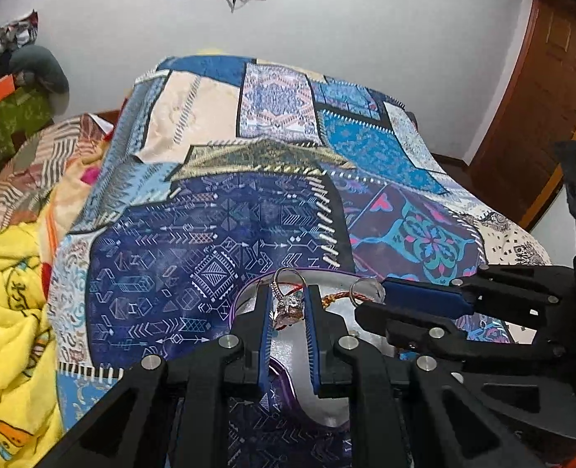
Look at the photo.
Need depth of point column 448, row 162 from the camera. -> 180.8 centimetres
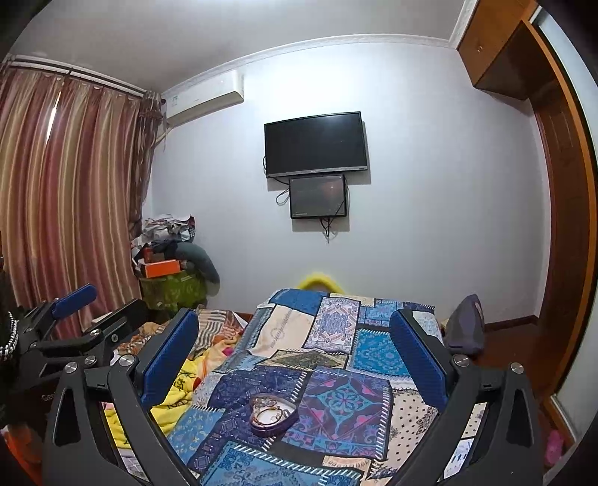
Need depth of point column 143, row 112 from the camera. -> 172.5 centimetres
